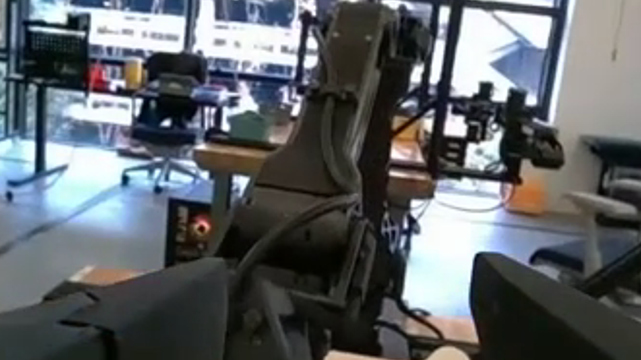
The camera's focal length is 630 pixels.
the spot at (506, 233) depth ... 13.7 ft
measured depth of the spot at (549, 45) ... 15.6 ft
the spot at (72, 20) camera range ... 13.7 ft
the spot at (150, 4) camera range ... 15.0 ft
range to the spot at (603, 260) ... 7.3 ft
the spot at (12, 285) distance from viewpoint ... 8.9 ft
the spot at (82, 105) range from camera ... 15.1 ft
